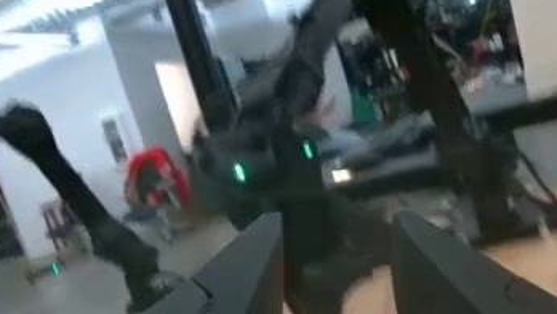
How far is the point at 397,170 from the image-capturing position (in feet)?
3.647

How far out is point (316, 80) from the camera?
1.621 ft

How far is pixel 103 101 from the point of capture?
16.540ft

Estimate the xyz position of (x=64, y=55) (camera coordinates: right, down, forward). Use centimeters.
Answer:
(-201.3, -96.1, 491.9)

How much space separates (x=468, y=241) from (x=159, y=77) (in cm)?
483.3

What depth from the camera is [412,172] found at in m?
1.097

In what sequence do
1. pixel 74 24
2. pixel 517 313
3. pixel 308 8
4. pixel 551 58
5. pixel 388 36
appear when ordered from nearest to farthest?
pixel 517 313
pixel 551 58
pixel 308 8
pixel 388 36
pixel 74 24

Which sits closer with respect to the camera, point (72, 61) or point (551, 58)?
point (551, 58)

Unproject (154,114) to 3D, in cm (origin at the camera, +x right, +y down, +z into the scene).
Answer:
(-123.8, -42.7, 523.0)

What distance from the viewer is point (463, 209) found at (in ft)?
2.706

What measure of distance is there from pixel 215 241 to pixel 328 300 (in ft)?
13.513

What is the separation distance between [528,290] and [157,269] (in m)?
0.902

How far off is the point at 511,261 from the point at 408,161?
0.497m

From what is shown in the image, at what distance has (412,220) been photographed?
0.099m

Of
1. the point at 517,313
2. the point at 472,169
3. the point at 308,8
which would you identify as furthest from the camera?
the point at 472,169

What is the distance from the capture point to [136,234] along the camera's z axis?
0.903m

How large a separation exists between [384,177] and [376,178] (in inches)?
0.70

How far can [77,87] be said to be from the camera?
4.964 metres

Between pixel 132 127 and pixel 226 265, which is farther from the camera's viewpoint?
pixel 132 127

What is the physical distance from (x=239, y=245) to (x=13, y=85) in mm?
5373

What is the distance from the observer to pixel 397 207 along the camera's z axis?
3.482ft

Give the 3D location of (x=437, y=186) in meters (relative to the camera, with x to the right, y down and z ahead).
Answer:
(0.337, 0.062, 1.092)

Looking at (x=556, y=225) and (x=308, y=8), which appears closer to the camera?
(x=308, y=8)
